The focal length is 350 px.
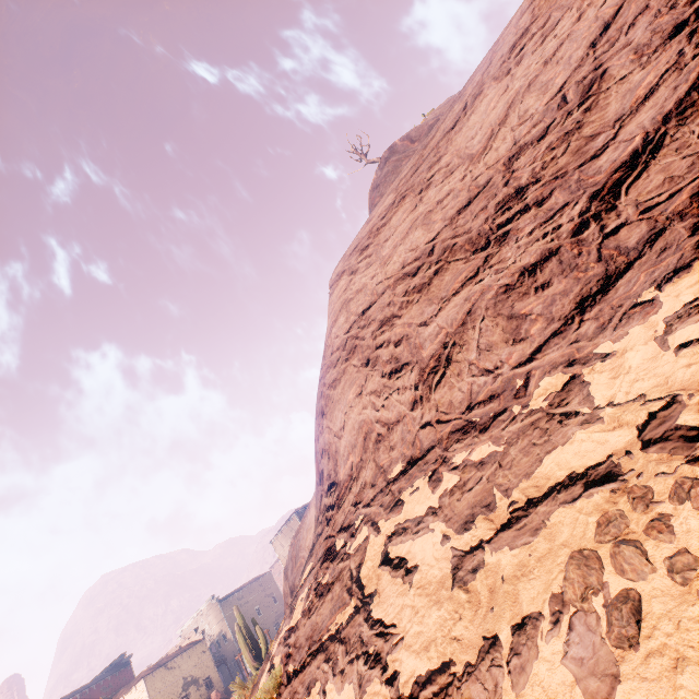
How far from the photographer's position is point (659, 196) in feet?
10.1

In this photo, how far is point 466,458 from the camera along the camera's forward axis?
3.43 meters

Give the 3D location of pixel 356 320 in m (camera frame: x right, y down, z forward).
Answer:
(0.18, -0.72, 8.75)

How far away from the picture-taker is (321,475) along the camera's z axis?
8.03m

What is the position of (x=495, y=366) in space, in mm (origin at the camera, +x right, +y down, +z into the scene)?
(1692, 196, 4055)

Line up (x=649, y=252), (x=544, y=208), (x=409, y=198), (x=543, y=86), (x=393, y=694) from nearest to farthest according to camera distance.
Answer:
(x=393, y=694), (x=649, y=252), (x=544, y=208), (x=543, y=86), (x=409, y=198)

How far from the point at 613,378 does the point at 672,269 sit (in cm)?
96

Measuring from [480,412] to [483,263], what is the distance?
252cm

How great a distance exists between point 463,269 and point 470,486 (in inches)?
148

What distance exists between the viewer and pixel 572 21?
628 cm

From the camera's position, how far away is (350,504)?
584 centimetres

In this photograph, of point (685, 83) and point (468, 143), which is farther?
point (468, 143)

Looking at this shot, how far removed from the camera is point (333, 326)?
10305 millimetres

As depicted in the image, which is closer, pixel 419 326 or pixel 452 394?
pixel 452 394

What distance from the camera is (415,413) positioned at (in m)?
5.14

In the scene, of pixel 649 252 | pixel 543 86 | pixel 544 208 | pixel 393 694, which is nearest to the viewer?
pixel 393 694

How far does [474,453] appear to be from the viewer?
3.37 meters

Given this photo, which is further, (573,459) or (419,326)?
(419,326)

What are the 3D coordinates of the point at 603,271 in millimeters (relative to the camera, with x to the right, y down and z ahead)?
(2361, -726, 3250)

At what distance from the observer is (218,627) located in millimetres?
58281

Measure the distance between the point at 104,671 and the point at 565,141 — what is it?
75.5 metres

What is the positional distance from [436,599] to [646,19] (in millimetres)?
7278

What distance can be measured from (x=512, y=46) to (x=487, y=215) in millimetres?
5551
